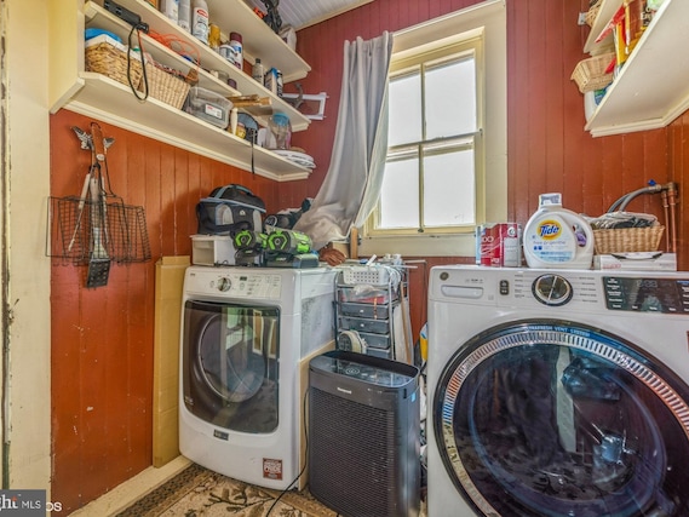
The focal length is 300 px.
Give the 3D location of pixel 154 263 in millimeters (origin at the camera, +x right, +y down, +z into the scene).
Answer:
(-925, 24, 1502)

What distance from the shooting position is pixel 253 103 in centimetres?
164

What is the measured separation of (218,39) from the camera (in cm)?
164

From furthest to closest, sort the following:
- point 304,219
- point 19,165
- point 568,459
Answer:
point 304,219 > point 19,165 > point 568,459

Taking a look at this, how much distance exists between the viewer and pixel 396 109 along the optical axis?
2072mm

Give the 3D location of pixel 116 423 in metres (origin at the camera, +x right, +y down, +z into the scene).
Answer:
(-0.99, 0.72, 1.35)

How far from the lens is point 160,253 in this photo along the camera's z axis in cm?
153

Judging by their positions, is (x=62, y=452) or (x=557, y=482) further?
(x=62, y=452)

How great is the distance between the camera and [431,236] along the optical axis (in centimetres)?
180

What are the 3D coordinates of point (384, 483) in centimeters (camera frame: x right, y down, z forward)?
(13, 75, 101)

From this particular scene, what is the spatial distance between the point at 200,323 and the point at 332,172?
1.20 metres

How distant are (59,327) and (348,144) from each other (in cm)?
172

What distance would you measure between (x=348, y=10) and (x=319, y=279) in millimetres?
1923

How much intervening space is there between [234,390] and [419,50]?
2.23 meters

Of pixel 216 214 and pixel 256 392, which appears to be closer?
pixel 256 392

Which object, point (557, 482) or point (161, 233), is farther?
point (161, 233)

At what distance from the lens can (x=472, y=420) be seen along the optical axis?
0.85 meters

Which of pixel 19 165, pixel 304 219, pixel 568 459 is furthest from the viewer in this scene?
pixel 304 219

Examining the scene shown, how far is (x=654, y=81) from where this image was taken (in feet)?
3.50

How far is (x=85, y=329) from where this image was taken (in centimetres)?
126

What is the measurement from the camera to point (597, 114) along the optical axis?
1.32 meters

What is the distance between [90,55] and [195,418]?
4.98 ft

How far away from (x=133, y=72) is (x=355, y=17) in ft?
5.14
